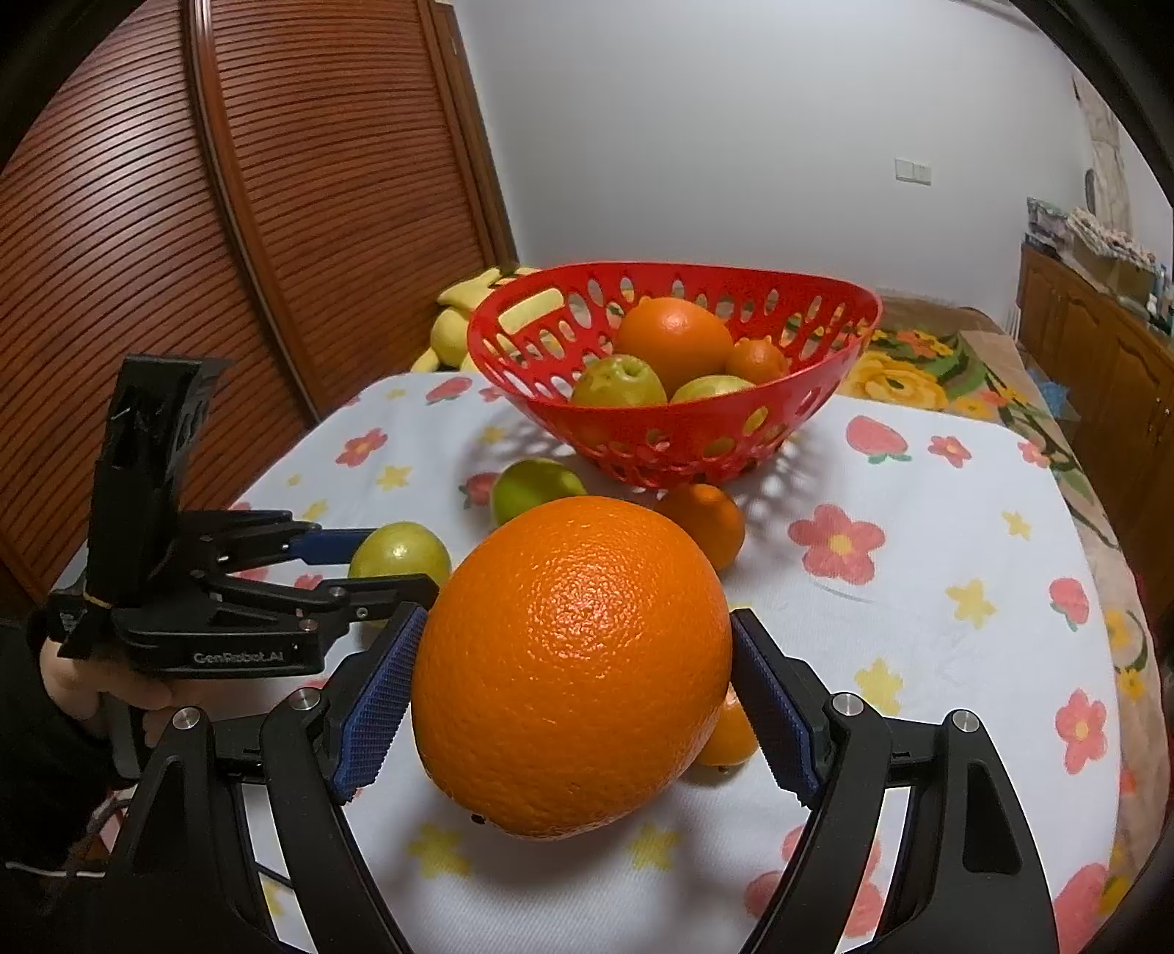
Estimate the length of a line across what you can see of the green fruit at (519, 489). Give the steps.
Real span ≈ 4.3 cm
Edges: (490, 500), (571, 470)
Span in pixels = √((571 - 490)² + (500 - 470)²) = 86 px
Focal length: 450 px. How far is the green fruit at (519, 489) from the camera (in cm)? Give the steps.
Distance from the camera = focal length × real span / span in pixels = 450 × 4.3 / 86 = 22.5 cm
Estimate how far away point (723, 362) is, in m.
0.280
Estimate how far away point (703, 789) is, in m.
0.134
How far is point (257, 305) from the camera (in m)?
0.644
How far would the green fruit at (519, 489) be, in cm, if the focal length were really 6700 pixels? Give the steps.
Distance from the camera = focal length × real span / span in pixels = 6700 × 4.3 / 86 = 335.0 cm
